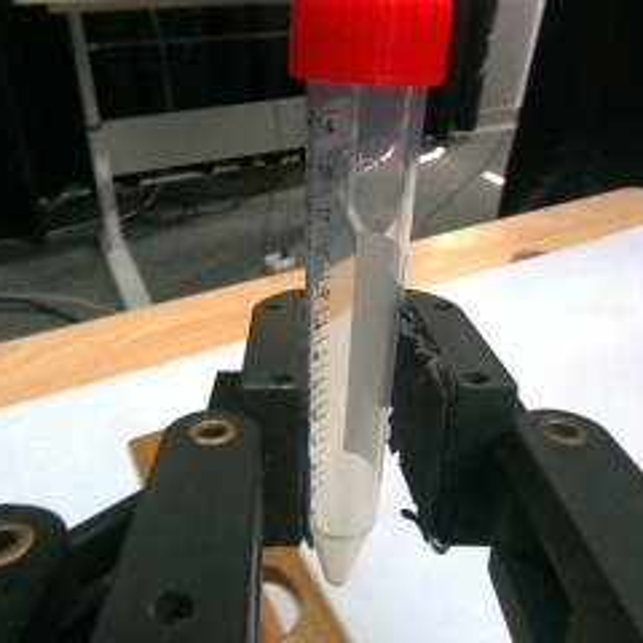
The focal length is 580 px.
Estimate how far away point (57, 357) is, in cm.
40.3
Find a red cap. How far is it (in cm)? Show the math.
Location: (363, 41)
Opposite edges: (290, 42), (446, 42)
Size in the image = 446 − 290 = 156 px
Real size ≈ 1.8 cm
Depth = focal length × real size / size in the image = 580 × 1.8 / 156 = 6.7 cm
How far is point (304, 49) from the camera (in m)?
0.07
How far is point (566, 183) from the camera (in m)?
1.47
